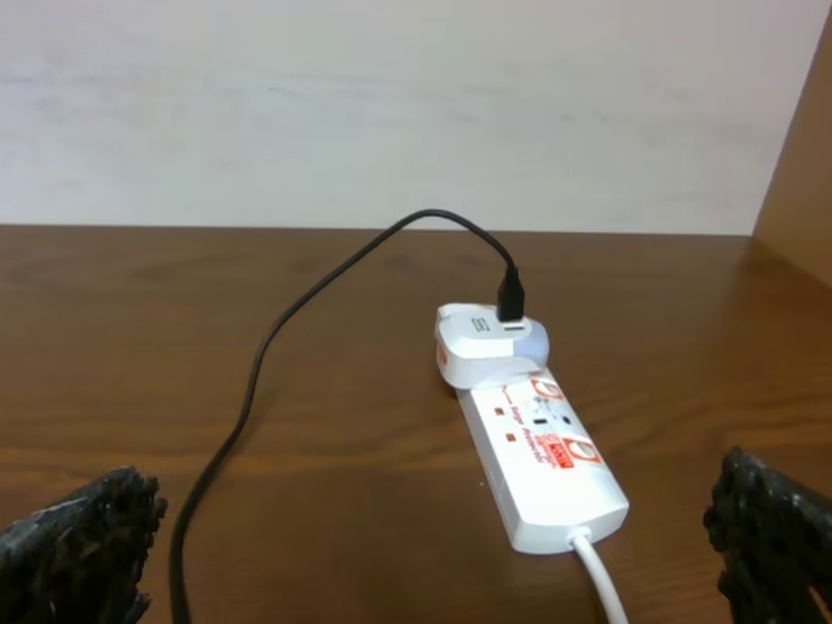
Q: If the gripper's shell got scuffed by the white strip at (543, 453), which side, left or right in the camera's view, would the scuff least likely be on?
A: left
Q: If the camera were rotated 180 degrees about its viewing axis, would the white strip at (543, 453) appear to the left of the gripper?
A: yes
